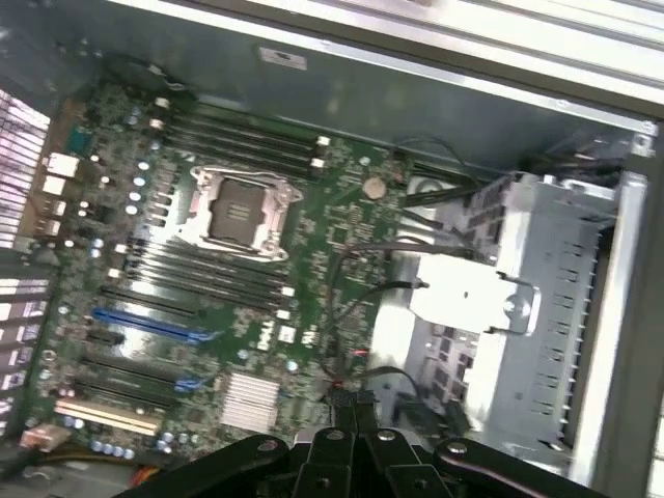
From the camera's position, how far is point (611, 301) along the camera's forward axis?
0.731 feet

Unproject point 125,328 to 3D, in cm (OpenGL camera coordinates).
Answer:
(-18.3, -6.6, -36.0)

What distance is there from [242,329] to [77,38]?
260 millimetres

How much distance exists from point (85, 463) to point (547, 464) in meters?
0.355

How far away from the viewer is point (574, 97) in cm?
22.9

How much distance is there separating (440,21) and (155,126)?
0.972 feet

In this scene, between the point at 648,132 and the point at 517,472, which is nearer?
the point at 517,472

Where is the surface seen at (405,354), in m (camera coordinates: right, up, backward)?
(0.069, -0.093, -0.379)

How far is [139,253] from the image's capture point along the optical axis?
14.28 inches

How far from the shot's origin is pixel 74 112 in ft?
1.171

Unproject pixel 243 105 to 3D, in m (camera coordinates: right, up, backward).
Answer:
(-0.080, 0.136, -0.372)

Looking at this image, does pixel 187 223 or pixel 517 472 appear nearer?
pixel 517 472

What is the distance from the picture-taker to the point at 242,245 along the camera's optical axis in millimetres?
363

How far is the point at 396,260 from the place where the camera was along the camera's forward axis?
37.3 cm

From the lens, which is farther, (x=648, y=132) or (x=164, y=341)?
(x=164, y=341)

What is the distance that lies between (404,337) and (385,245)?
4.29 inches

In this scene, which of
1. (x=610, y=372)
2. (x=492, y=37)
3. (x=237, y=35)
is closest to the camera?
(x=610, y=372)

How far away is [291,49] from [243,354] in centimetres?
24.7

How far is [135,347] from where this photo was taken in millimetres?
360

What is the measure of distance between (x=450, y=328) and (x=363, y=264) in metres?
0.095

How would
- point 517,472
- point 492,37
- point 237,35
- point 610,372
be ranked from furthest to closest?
1. point 492,37
2. point 237,35
3. point 610,372
4. point 517,472

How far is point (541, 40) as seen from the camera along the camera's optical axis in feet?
1.326

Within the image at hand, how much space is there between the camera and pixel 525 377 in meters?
0.286
